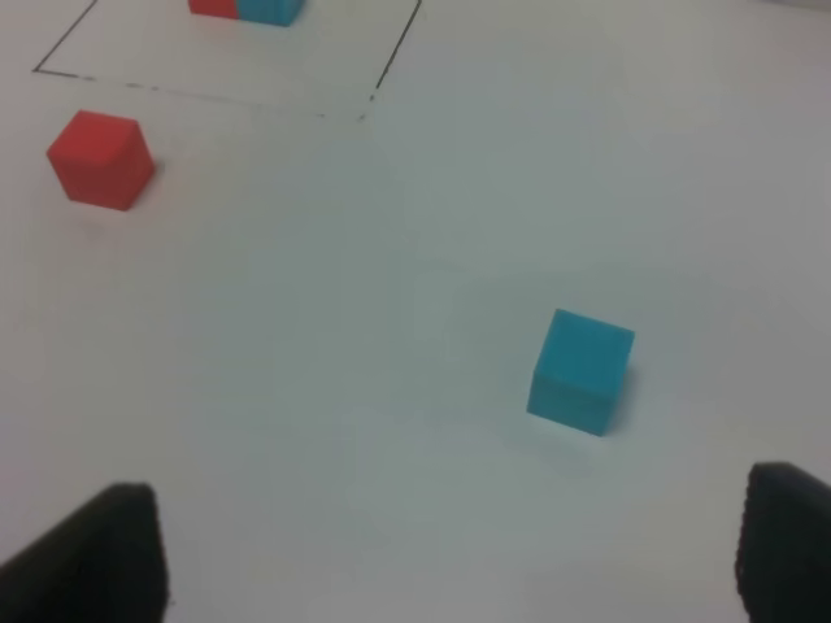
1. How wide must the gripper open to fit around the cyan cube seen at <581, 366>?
around 0.042 m
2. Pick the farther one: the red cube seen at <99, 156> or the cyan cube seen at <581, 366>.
the red cube
